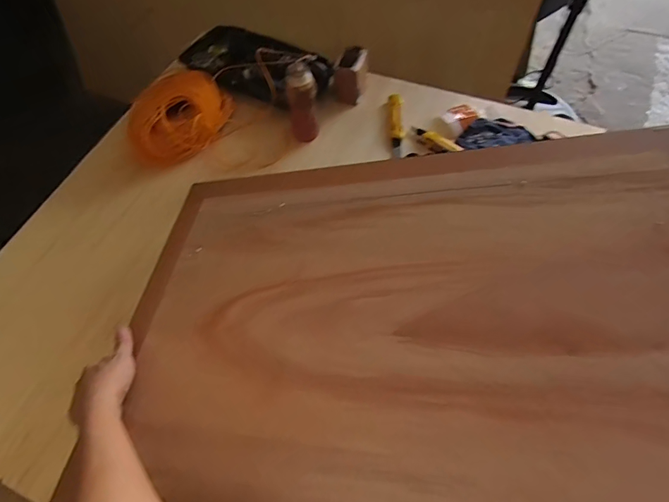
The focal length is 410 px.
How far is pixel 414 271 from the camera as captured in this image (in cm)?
49.7

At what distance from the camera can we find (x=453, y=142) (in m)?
0.86

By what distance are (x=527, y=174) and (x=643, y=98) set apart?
1935mm

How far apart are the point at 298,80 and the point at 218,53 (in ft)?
1.13

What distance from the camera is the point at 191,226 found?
0.66 metres

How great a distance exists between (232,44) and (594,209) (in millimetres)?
875

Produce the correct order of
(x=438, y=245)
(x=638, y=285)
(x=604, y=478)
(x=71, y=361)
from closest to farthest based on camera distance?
(x=604, y=478) → (x=638, y=285) → (x=438, y=245) → (x=71, y=361)

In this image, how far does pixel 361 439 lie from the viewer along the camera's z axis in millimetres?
410

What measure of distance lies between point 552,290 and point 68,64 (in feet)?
6.19

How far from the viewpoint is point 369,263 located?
0.52 m

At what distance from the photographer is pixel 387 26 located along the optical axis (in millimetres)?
1357

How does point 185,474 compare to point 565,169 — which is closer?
point 185,474

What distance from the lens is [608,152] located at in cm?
49.7

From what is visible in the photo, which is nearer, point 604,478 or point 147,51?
point 604,478

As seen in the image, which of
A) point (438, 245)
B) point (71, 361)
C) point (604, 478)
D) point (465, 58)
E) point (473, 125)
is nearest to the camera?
point (604, 478)

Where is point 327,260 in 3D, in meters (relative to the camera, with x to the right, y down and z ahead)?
(-0.009, 0.013, 0.541)

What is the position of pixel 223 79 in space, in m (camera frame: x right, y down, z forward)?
(-0.255, -0.395, 0.949)

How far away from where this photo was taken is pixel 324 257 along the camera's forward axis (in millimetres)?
546

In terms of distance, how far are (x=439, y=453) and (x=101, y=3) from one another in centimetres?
180.5

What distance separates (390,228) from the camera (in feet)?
1.76

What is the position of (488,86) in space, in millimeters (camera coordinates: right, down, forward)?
(537, -573, 1432)

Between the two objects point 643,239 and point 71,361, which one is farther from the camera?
point 71,361

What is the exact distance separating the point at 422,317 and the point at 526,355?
0.11 meters
